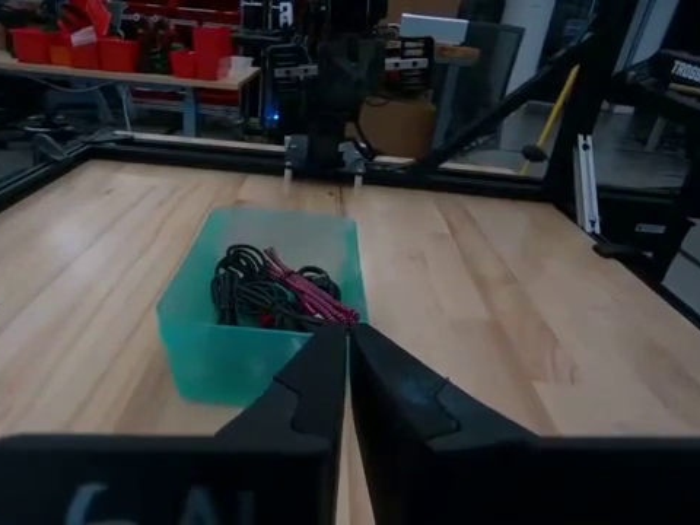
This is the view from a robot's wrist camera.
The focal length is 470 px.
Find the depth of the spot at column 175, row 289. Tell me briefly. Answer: Measured from the camera, the spot at column 175, row 289 is 11.7in away.
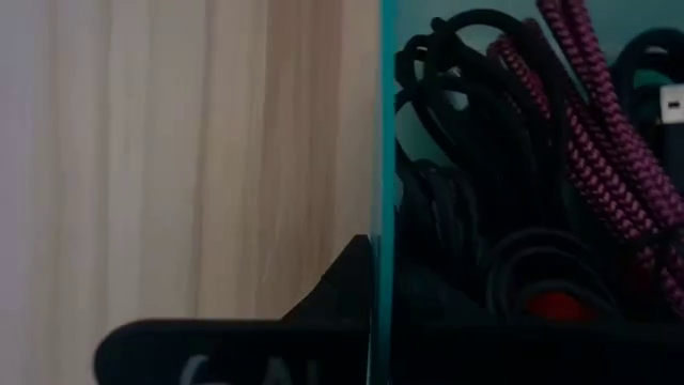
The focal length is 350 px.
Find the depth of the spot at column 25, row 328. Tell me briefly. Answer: Measured from the camera, the spot at column 25, row 328 is 5.0in away.
